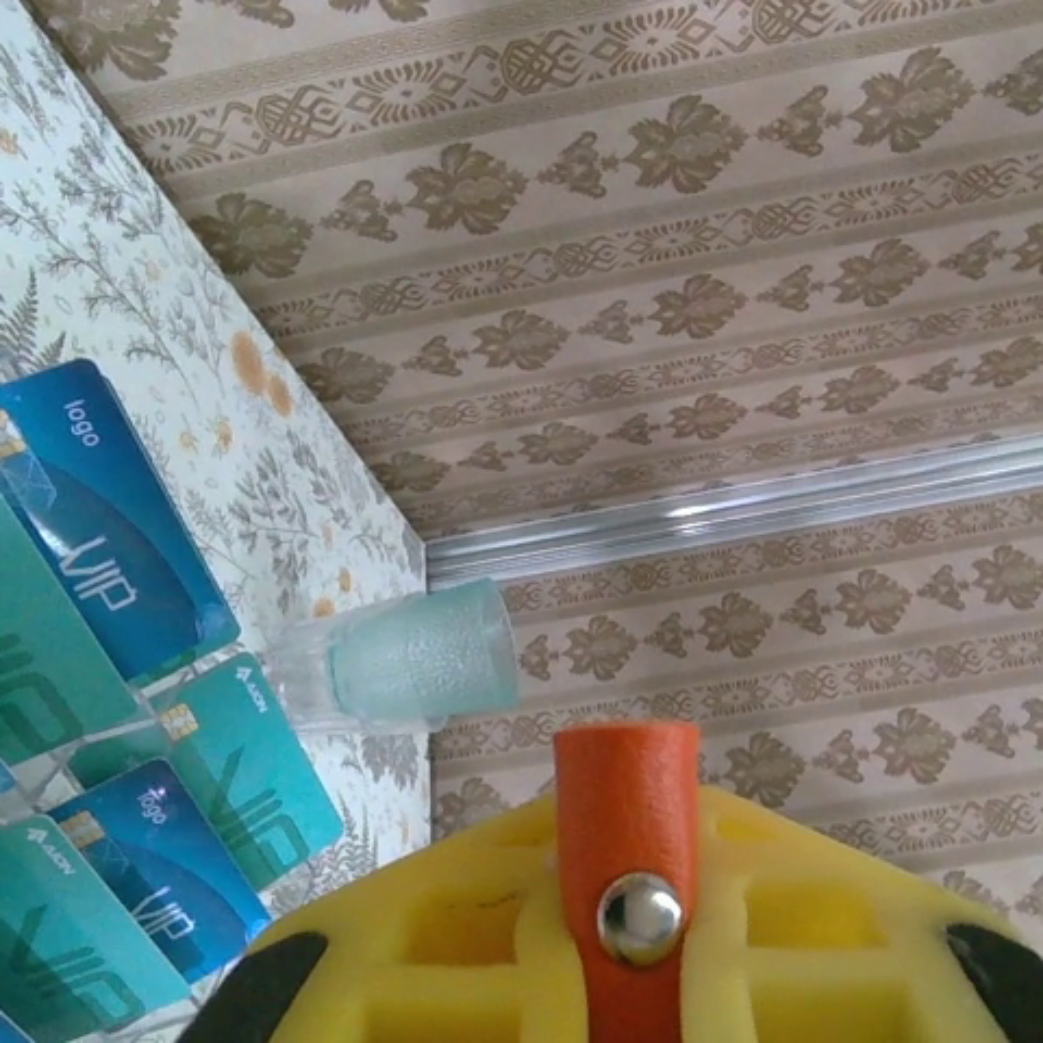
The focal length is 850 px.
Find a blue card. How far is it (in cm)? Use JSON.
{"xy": [55, 435], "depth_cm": 20.4}
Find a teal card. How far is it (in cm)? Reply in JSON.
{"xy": [7, 642], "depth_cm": 20.3}
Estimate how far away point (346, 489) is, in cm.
66.3
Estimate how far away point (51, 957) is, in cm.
23.2
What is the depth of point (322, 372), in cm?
63.5
